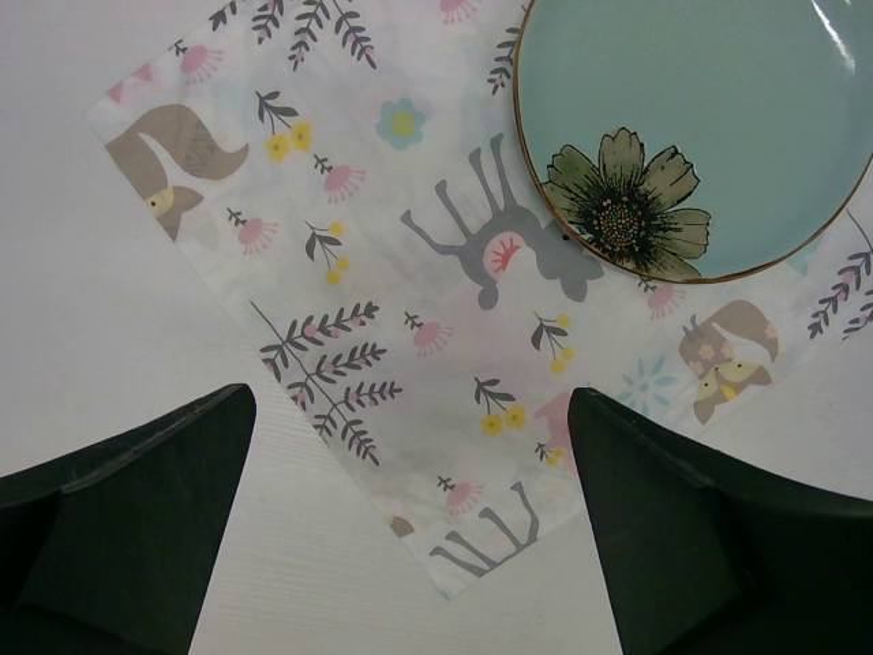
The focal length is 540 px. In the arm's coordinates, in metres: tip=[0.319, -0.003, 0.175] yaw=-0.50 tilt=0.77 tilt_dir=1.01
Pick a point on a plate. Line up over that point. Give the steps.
Plate: at (709, 124)
Going straight down, the gripper lands at: (406, 334)
Gap right in the image ≈ 0.165 m
Gap up in the image ≈ 0.117 m
Image right, in the arm's axes = (cos(yaw), sin(yaw)) = (cos(-0.50), sin(-0.50)) = (0.878, -0.479)
Image up, in the arm's axes = (-sin(yaw), cos(yaw)) = (0.479, 0.878)
Move = gap right * image right + gap up * image up = 0.165 * (0.878, -0.479) + 0.117 * (0.479, 0.878) = (0.201, 0.024) m
Goal = tip + move = (0.319, -0.003) + (0.201, 0.024) = (0.520, 0.021) m
Length of the move = sqrt(0.201^2 + 0.024^2) = 0.202 m
Already lined up (within 0.02 m)? 0.202 >= 0.02, so no
